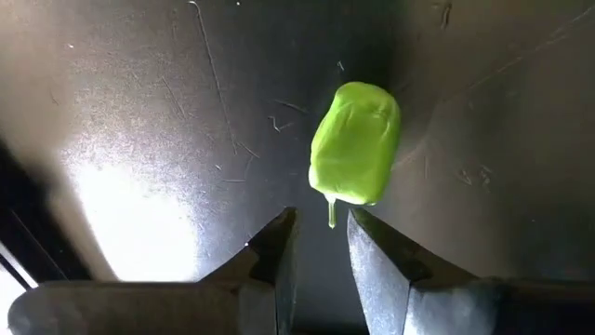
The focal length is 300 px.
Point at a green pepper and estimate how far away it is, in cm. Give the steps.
Pixel: (356, 138)
Opposite edges: (312, 146), (390, 166)
Size in pixels = √((390 − 312)² + (166 − 146)²) = 81 px
Real size ≈ 2.6 cm
Distance from the camera = focal length × real size / size in pixels = 300 × 2.6 / 81 = 9.6 cm
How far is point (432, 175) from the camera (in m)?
0.121
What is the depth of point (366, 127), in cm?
9.1
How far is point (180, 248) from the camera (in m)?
0.177
